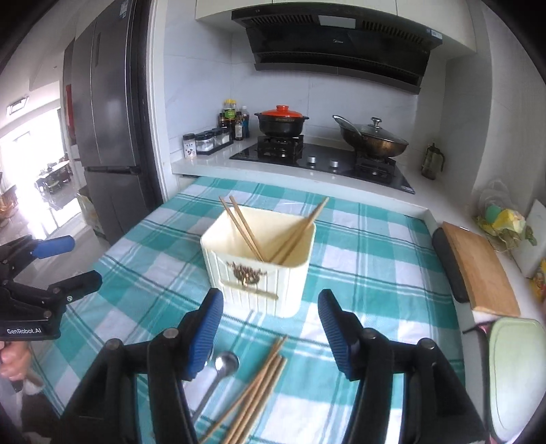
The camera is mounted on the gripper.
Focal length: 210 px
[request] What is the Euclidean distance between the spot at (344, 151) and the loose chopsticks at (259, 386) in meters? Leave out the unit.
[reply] 1.088
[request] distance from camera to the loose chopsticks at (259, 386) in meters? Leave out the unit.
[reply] 0.243
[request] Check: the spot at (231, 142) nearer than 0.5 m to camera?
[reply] nope
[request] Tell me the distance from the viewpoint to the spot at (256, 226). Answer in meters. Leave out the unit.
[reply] 0.388
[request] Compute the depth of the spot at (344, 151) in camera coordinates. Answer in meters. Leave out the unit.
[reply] 1.001
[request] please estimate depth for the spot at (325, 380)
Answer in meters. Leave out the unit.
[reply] 0.251
